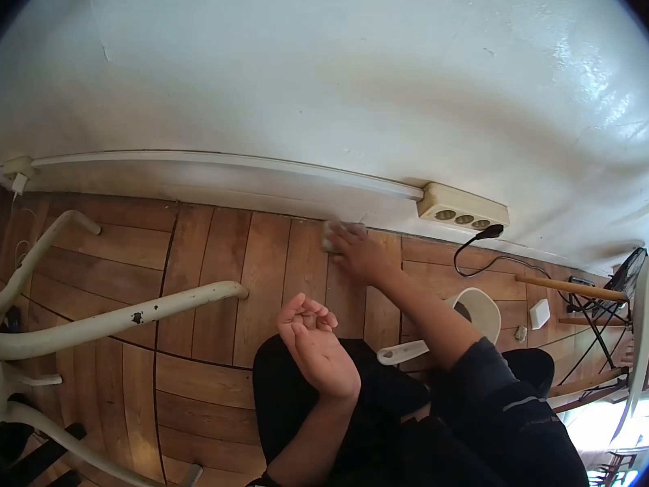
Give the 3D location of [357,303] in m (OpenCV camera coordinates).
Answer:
(0.064, 0.117, 0.481)

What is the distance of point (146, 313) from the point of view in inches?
8.31

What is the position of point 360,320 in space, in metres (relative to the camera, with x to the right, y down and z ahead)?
(0.072, 0.152, 0.476)

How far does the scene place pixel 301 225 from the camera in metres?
0.516

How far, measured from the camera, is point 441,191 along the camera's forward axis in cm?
35.0

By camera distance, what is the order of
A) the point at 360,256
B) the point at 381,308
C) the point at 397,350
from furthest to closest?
the point at 381,308
the point at 360,256
the point at 397,350

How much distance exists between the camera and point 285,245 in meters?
0.496

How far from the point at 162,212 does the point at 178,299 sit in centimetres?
29.3

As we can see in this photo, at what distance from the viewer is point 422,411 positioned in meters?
0.364

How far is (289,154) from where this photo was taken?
335 mm

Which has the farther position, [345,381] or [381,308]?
[381,308]

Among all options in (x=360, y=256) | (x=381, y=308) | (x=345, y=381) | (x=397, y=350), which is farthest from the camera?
(x=381, y=308)

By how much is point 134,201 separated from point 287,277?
38.6 cm

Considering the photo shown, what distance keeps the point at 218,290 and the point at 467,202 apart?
40.2 cm

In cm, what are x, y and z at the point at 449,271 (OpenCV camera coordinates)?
(30.2, 6.7, 55.1)

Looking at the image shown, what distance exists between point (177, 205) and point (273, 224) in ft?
0.716

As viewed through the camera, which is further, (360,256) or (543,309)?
(543,309)

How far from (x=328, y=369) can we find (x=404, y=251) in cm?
38.7

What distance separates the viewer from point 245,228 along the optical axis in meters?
0.483

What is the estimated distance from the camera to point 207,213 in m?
0.478

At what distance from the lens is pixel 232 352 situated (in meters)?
0.409

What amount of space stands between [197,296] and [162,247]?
0.244 metres
